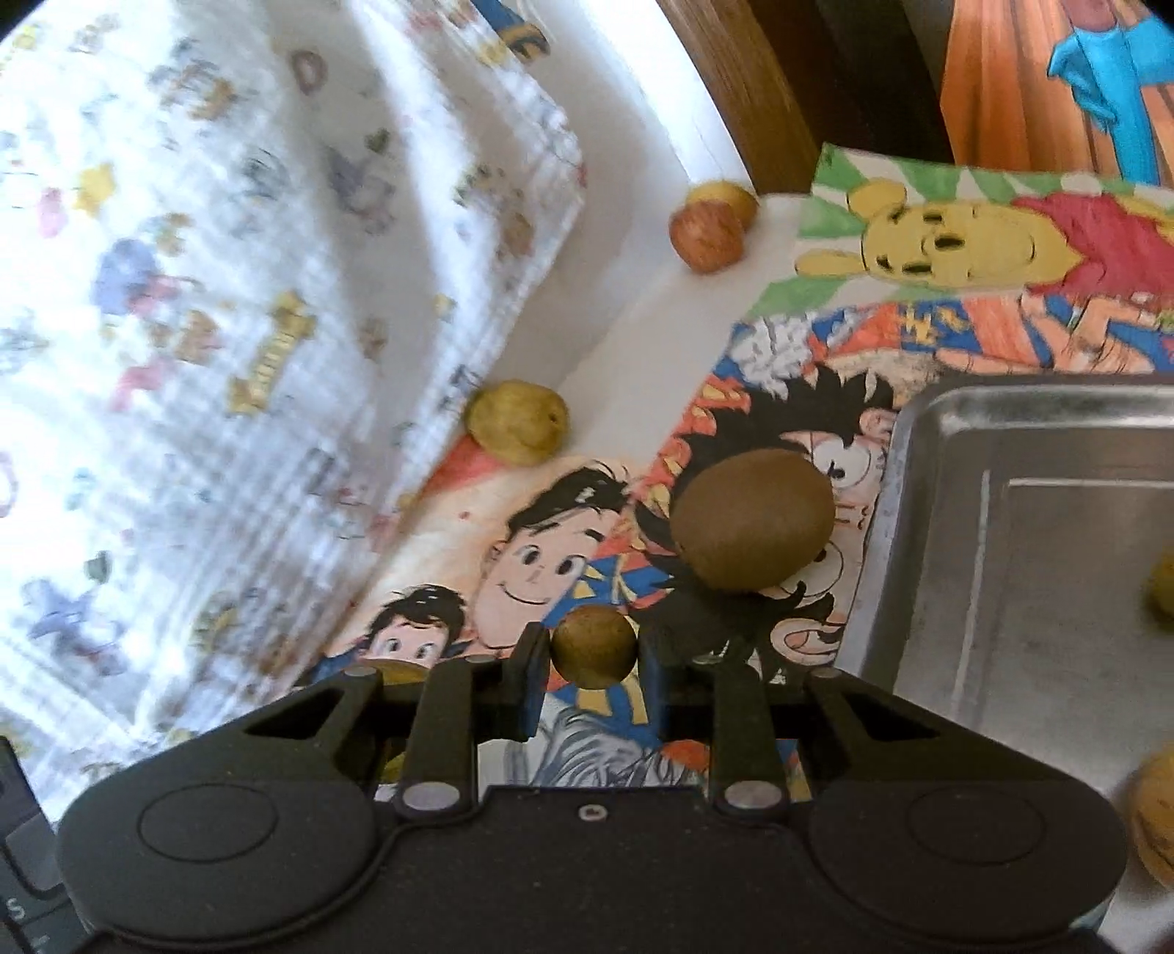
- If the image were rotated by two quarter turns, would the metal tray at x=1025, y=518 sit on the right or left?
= left
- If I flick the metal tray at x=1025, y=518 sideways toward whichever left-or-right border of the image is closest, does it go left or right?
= right
